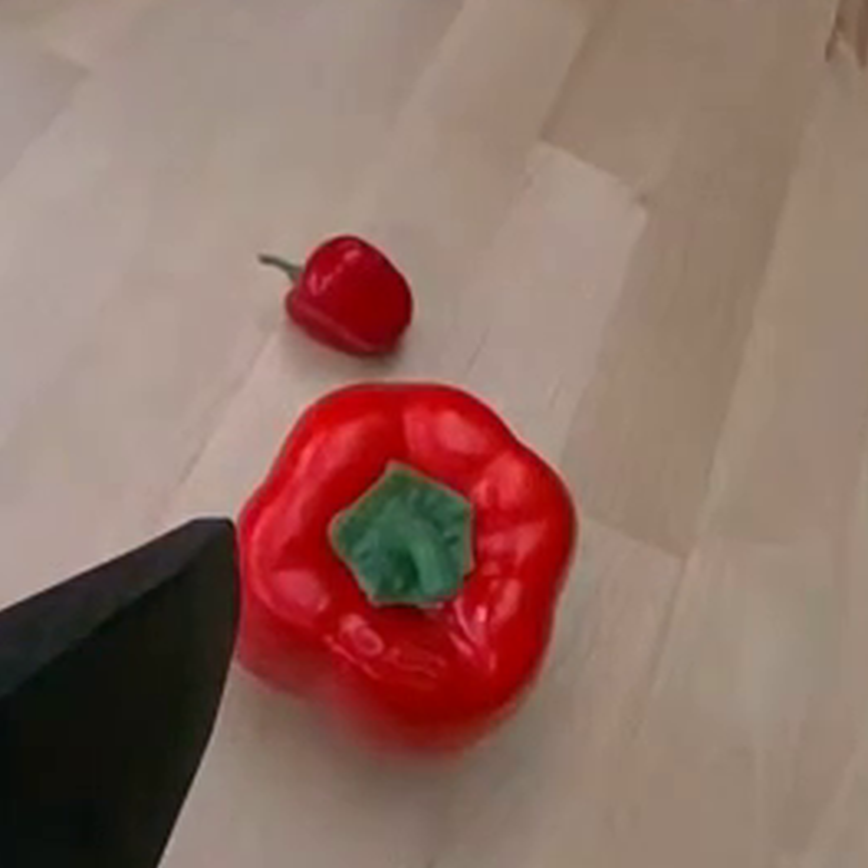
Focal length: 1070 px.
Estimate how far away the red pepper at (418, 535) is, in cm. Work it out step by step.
Physical size ≈ 6.9 cm
Edge pixels: (330, 703), (485, 409)
Size in the image = √((485 - 330)² + (703 - 409)²) = 332 px
Depth = focal length · physical size / size in the image = 1070 · 6.9 / 332 = 22.2 cm
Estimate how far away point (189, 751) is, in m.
0.109
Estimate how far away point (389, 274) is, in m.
0.311
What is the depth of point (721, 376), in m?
0.353
